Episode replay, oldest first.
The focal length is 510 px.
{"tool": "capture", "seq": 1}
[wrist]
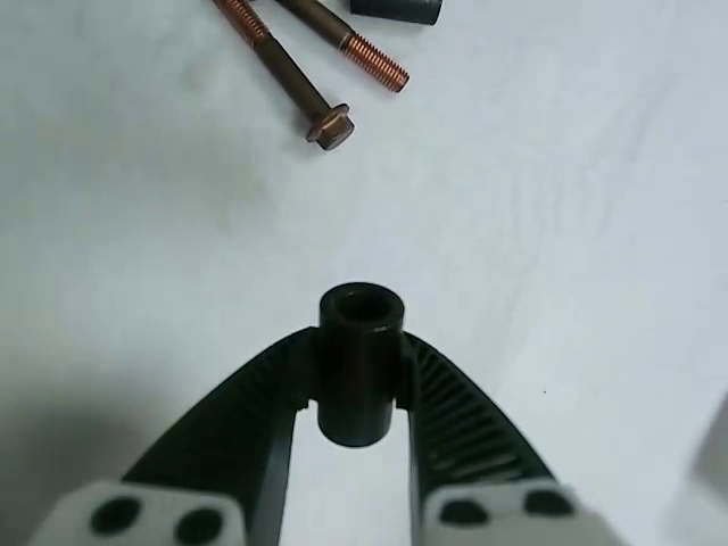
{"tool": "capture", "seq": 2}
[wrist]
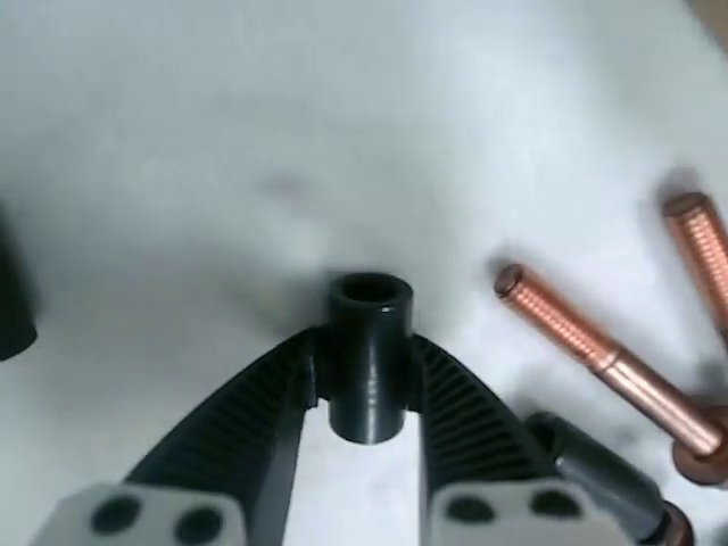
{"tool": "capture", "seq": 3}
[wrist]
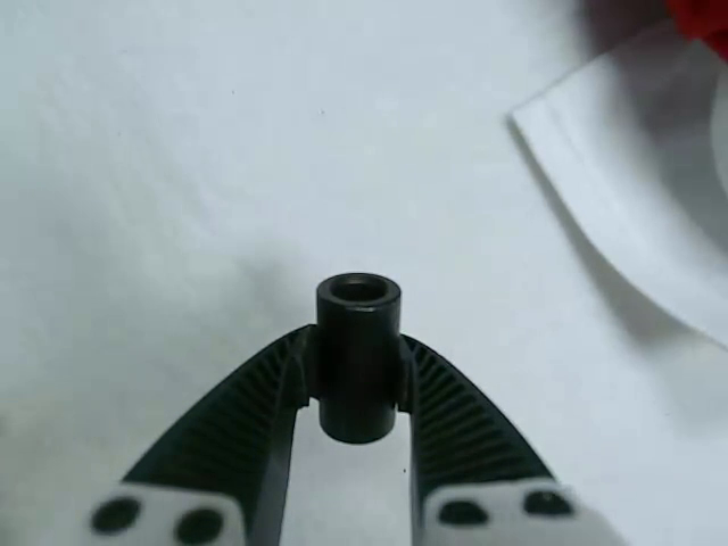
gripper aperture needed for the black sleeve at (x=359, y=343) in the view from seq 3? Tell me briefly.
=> Something like 2.2 cm.
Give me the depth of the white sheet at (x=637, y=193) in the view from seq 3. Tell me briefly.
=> Depth: 15.8 cm.
